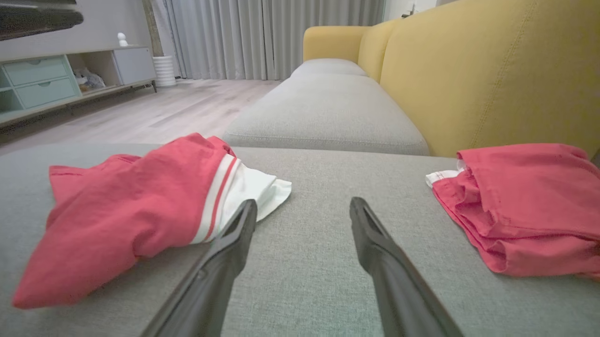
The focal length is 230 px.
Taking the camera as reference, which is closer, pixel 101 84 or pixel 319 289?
pixel 319 289

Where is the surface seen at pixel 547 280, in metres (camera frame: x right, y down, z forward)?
(0.206, 0.078, 0.181)

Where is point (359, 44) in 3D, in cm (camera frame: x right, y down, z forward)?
(61.1, -147.7, 235.6)

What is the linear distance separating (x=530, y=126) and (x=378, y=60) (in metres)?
1.215

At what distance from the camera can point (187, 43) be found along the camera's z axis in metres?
3.368

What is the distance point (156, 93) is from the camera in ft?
8.834

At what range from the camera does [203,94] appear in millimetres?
2621

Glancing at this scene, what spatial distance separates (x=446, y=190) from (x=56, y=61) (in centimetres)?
257.7

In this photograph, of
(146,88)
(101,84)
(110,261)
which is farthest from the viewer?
(146,88)

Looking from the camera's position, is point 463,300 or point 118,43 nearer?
point 463,300

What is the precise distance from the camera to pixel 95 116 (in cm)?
189.9

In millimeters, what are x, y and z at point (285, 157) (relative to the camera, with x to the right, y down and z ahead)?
(-24, -48, 374)

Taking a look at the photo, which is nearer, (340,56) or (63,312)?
(63,312)

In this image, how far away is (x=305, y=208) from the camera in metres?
0.247

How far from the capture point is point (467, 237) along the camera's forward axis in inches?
8.64

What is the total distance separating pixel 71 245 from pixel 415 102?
911 millimetres

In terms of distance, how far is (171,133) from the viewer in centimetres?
154.4

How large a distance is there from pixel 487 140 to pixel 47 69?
8.496 feet

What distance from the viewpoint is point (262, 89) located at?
9.479 feet

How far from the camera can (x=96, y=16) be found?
215.9 cm

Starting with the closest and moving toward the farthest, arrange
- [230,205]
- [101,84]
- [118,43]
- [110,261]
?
[110,261]
[230,205]
[101,84]
[118,43]

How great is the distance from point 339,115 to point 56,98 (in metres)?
2.249

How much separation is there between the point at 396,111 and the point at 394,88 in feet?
1.413
